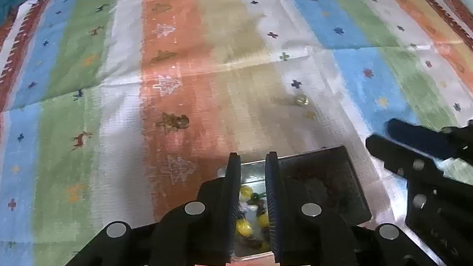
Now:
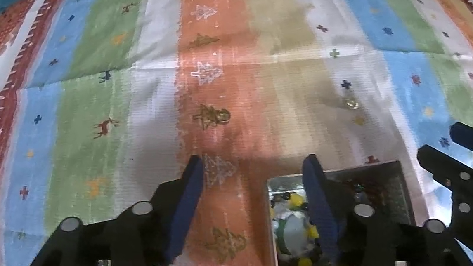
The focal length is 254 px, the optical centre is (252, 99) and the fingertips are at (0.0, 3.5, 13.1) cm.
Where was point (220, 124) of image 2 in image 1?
[181, 129]
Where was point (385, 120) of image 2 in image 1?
[336, 113]
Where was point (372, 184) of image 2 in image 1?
[324, 171]
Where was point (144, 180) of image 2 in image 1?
[116, 182]
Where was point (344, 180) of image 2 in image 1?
[295, 172]
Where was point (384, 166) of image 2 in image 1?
[331, 152]
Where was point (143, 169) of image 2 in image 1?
[114, 173]
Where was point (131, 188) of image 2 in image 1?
[105, 190]
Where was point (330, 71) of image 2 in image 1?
[281, 73]
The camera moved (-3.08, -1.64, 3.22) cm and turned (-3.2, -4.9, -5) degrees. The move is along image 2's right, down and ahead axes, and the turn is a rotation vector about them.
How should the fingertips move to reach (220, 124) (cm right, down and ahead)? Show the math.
Match in image 1: (181, 129)
Lens distortion: too large to triangulate
Estimated depth ≈ 30.2 cm
Right of the camera = (x - centre x) · depth / focal length = (220 - 252) · 30.2 / 254 = -3.8 cm
Down from the camera = (y - centre y) · depth / focal length = (124 - 99) · 30.2 / 254 = 3.0 cm
Offset = (right, down, depth) - fingertips = (-3.8, 3.0, 30.2) - (0.0, 3.5, 13.1) = (-3.8, -0.5, 17.1) cm
If I closed now, would that point be between the fingertips? no
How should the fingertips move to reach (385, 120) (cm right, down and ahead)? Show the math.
Match in image 1: (336, 113)
Lens distortion: too large to triangulate
Estimated depth ≈ 31.6 cm
Right of the camera ≈ 18.4 cm
Down from the camera ≈ 2.9 cm
Offset = (right, down, depth) - fingertips = (18.4, 2.9, 31.6) - (0.0, 3.5, 13.1) = (18.4, -0.6, 18.5) cm
If I closed now, would that point be between the fingertips? no
